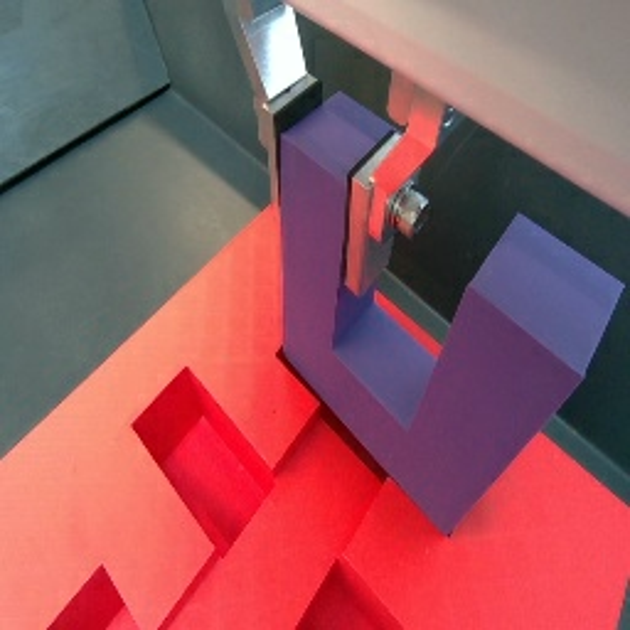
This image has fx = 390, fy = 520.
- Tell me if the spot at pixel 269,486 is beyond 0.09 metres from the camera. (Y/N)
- Y
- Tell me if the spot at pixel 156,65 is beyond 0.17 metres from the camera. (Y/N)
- Y
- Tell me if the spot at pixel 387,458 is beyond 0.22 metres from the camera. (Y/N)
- N
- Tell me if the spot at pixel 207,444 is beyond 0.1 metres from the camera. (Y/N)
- Y
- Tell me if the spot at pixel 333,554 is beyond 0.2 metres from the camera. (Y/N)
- N
